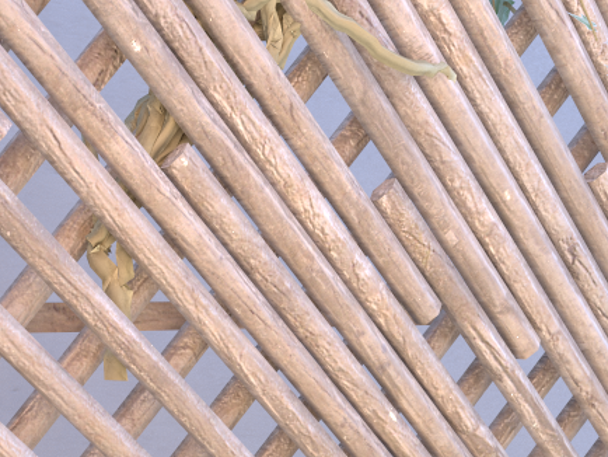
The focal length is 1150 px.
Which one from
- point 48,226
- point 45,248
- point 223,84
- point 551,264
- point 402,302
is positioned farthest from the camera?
point 48,226

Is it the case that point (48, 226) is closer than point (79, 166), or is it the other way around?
point (79, 166)

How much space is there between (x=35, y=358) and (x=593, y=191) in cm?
72

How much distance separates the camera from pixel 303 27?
1312 millimetres

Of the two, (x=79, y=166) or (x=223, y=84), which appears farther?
(x=223, y=84)

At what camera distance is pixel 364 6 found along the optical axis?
134 centimetres

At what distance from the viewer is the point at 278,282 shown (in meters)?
1.27

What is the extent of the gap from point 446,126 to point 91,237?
1.38ft

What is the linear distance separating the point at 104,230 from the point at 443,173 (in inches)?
15.3

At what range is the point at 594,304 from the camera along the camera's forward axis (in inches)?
59.6

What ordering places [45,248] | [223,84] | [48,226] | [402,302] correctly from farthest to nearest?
[48,226] > [402,302] > [223,84] > [45,248]

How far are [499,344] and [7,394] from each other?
4.68 ft

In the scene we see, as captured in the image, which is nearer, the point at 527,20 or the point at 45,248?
the point at 45,248

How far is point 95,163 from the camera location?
1.18 metres

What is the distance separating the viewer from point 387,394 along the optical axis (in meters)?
1.37

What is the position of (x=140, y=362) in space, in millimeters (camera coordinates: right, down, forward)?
(-159, 119, 1185)

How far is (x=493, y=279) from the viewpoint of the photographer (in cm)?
142

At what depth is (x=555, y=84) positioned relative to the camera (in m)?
1.55

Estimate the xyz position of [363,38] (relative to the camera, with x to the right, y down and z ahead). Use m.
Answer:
(0.06, -0.16, 1.30)

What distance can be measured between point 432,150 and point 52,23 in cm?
144

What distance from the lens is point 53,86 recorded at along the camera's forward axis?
3.82ft

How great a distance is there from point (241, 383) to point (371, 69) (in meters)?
0.33

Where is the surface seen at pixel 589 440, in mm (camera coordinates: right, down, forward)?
(773, 525, 3209)
